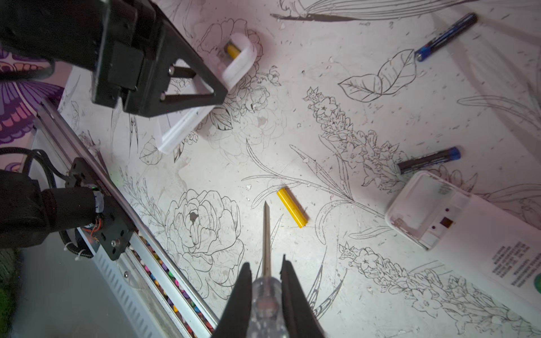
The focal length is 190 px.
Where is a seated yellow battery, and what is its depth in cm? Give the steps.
Position in the image: (282, 194)
Opposite edges: (280, 189), (304, 225)
Size in pixels = √((304 - 280)² + (225 - 189)²) = 43 px
Physical size ≈ 4.4 cm
Distance = focal length · physical size / size in pixels = 190 · 4.4 / 43 = 19.4 cm
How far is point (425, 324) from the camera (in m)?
0.162
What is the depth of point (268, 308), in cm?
6.5
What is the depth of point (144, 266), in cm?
30.0
